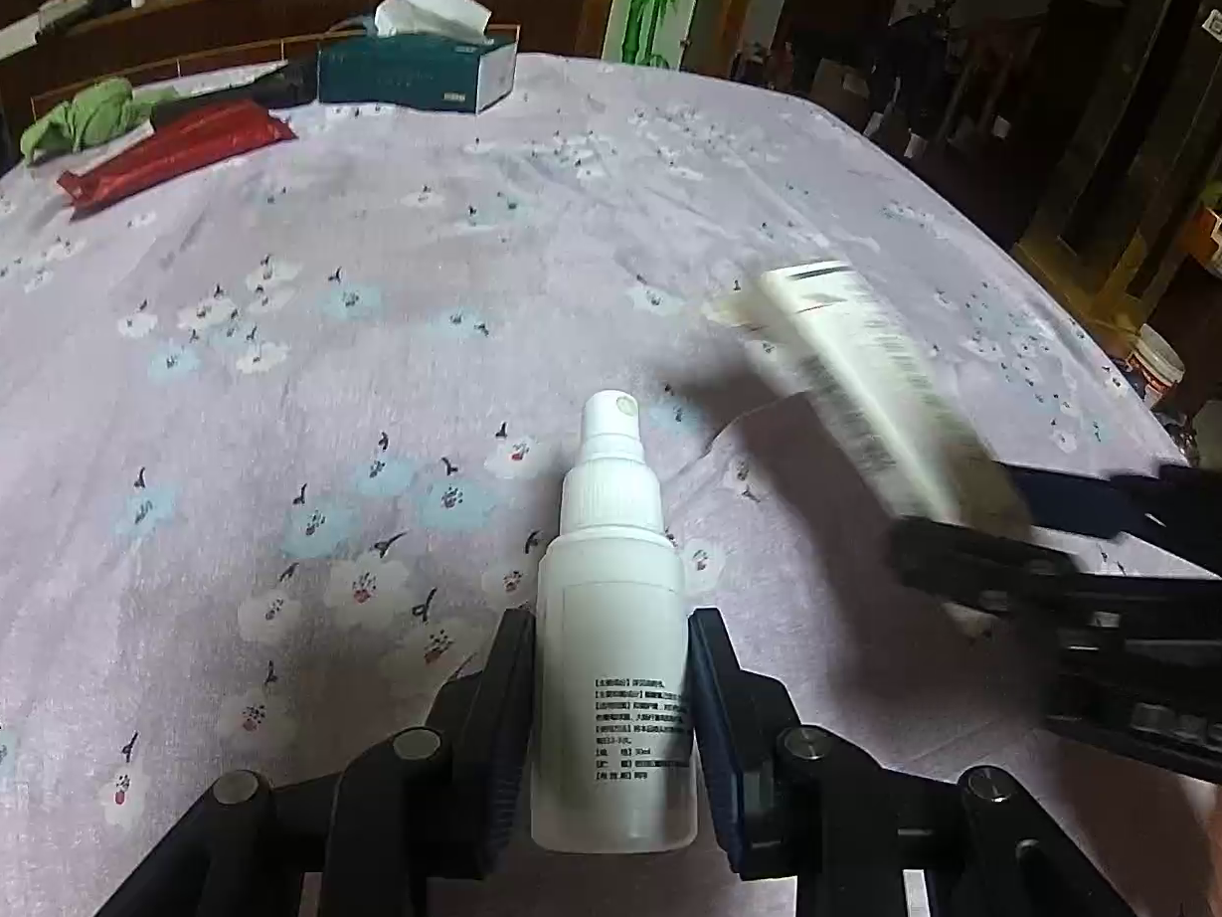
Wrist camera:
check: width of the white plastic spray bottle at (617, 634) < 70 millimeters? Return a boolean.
true

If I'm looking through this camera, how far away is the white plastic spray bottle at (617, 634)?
about 100 millimeters

